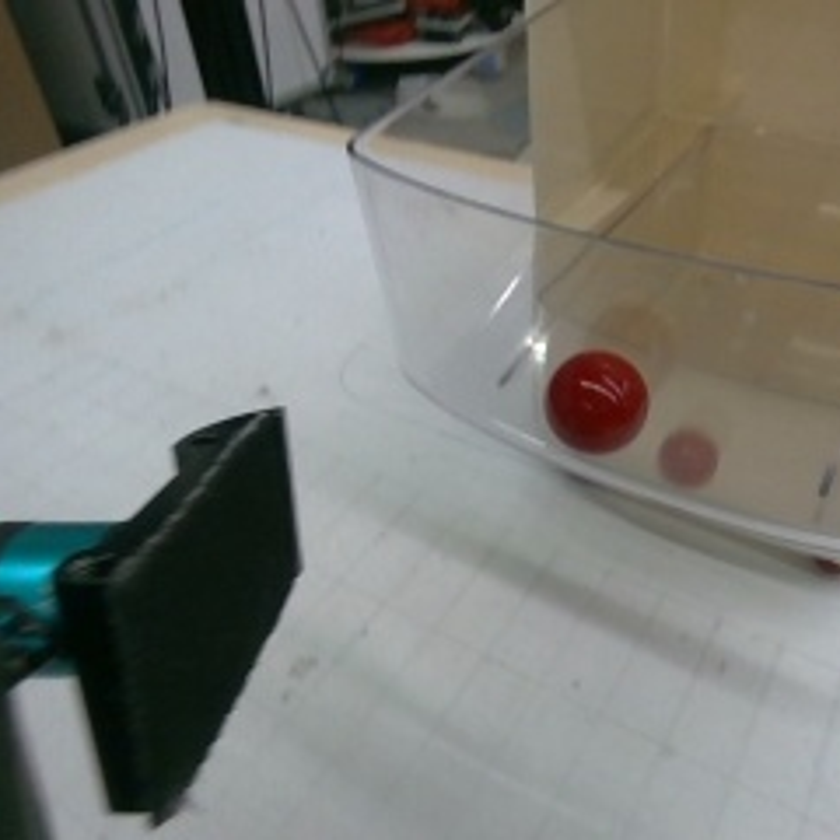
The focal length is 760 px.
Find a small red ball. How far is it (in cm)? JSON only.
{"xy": [600, 400], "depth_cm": 12.0}
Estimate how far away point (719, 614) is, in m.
0.241
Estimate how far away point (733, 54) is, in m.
0.293
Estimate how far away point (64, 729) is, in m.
0.216
